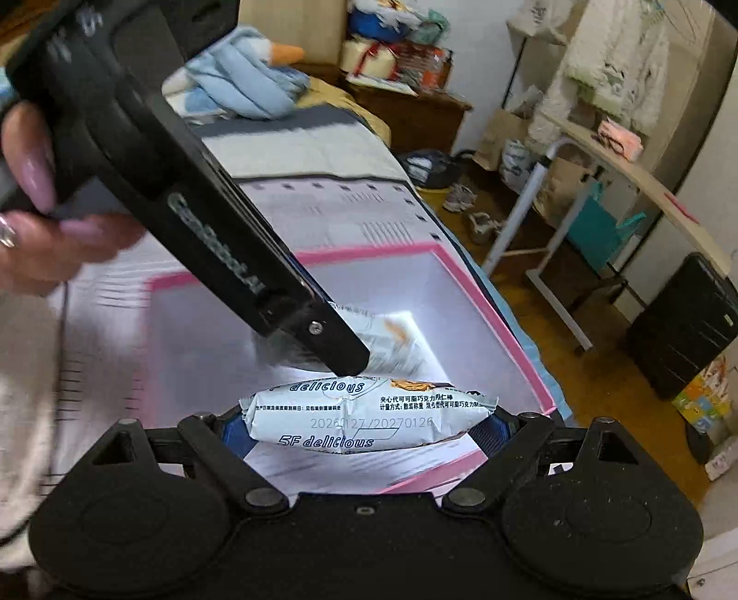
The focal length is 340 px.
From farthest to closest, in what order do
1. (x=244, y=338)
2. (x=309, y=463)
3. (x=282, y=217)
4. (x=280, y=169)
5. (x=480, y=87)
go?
(x=480, y=87)
(x=280, y=169)
(x=282, y=217)
(x=244, y=338)
(x=309, y=463)

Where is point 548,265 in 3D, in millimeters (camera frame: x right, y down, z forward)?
(700, -204, 1185)

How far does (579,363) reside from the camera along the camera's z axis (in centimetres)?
101.7

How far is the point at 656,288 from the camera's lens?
1.061 meters

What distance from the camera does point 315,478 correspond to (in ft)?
0.874

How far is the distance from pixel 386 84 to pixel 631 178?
77.1 cm

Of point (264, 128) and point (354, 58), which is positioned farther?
point (354, 58)

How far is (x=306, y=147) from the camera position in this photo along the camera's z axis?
2.222 ft

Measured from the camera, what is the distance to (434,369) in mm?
366

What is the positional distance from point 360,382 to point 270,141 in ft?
2.409

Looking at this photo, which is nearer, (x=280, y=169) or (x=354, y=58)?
(x=280, y=169)

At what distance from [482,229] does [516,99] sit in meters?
0.763

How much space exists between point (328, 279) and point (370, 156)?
504 mm

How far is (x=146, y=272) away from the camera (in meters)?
0.374

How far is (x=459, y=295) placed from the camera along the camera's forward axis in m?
0.321

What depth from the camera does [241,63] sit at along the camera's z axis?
0.638 metres

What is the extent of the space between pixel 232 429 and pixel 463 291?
0.855ft

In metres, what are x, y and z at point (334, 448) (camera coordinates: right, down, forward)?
(-0.010, 0.040, 0.101)

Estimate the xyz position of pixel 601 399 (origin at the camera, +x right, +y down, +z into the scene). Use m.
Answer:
(0.792, 0.275, 0.941)

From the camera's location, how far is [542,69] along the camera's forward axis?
115.1 cm

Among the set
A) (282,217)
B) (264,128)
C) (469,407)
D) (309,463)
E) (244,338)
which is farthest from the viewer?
(264,128)

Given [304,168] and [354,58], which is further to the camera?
[354,58]

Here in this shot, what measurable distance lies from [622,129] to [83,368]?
3.883 feet
